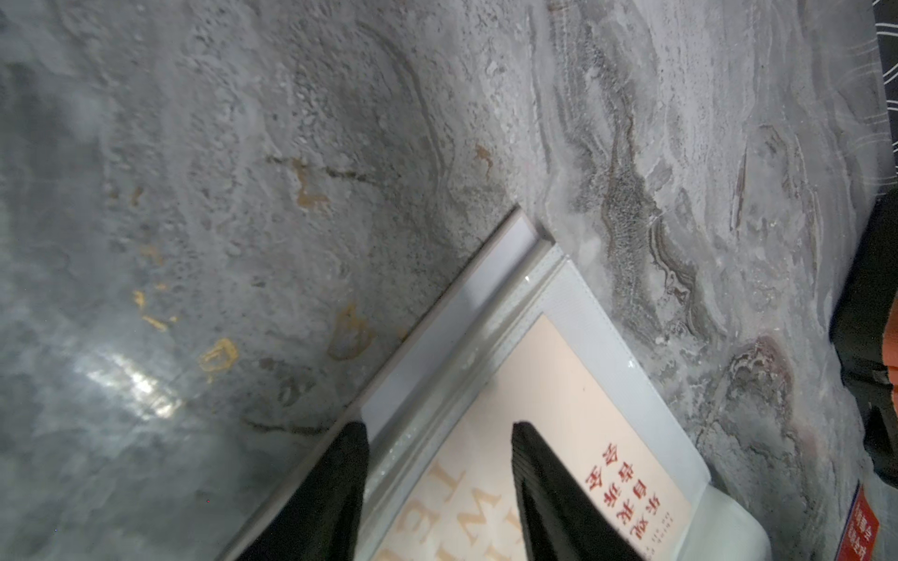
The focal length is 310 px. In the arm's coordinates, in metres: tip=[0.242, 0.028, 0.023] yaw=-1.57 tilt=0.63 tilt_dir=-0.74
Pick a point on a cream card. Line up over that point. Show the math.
Cream card: pixel (456, 521)
Where the gripper would land: (433, 432)
Offset right in the picture: about 0.008 m
Offset up in the picture: about -0.030 m
Picture right, in the arm's axes = (cos(yaw), sin(yaw)) = (cos(-1.57), sin(-1.57)) = (0.001, -1.000)
Picture up, in the arm's axes = (-sin(yaw), cos(yaw)) = (1.000, 0.001)
Move = offset right * picture right + offset up * picture up = 0.008 * (0.001, -1.000) + (-0.030) * (1.000, 0.001) = (-0.030, -0.008) m
Goal = tip + move = (0.242, 0.028) + (-0.030, -0.008) = (0.212, 0.020) m
Distance to move = sqrt((-0.030)^2 + (-0.008)^2) = 0.031 m
Lined up before the move (within 0.02 m)? 0.031 >= 0.02, so no
